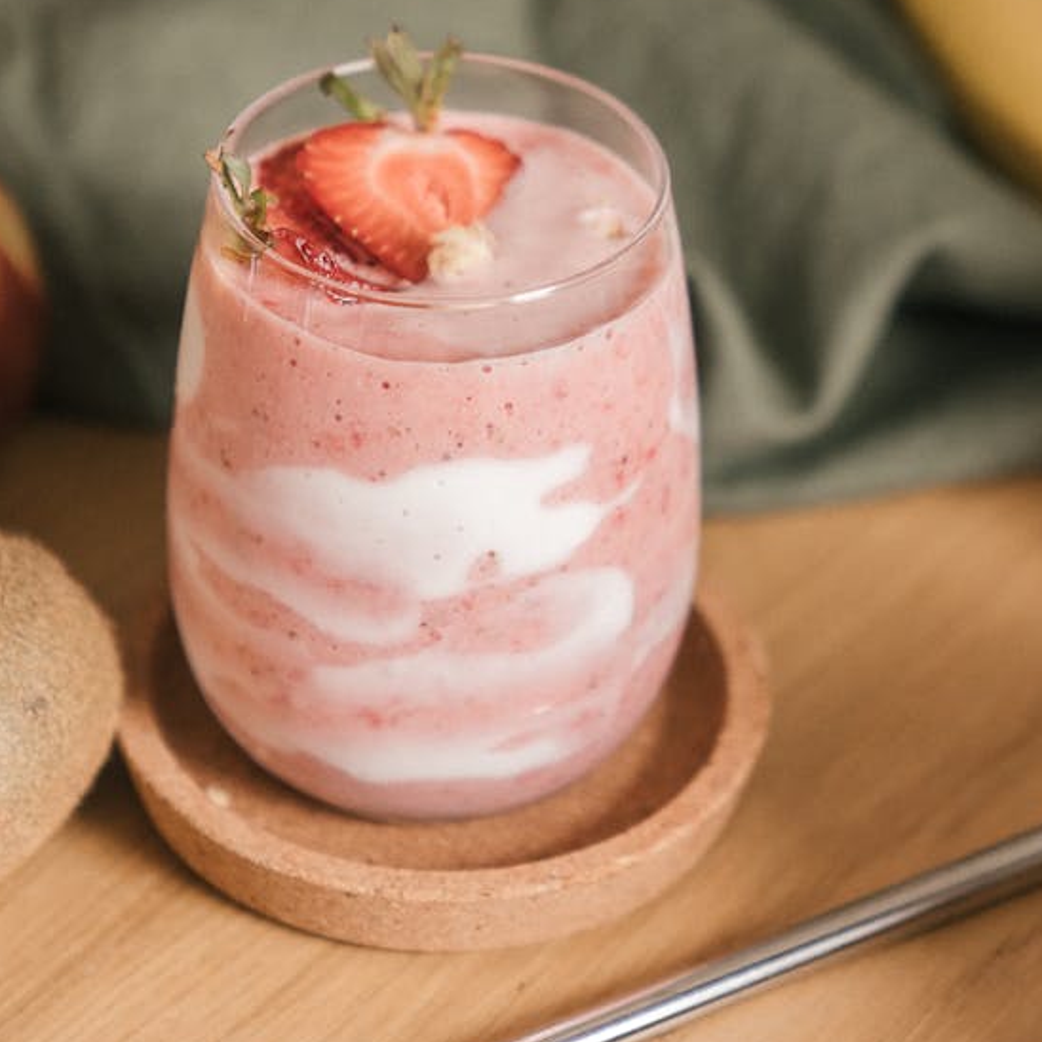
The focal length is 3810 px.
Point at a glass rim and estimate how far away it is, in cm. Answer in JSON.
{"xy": [421, 293], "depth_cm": 59.1}
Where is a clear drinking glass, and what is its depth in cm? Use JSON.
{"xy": [443, 472], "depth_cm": 58.6}
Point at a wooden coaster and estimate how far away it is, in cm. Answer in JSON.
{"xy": [453, 856], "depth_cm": 63.3}
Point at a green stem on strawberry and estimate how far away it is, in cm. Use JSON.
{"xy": [400, 80], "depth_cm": 61.4}
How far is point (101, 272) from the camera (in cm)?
73.5
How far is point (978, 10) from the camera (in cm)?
76.9
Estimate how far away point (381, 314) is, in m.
0.586
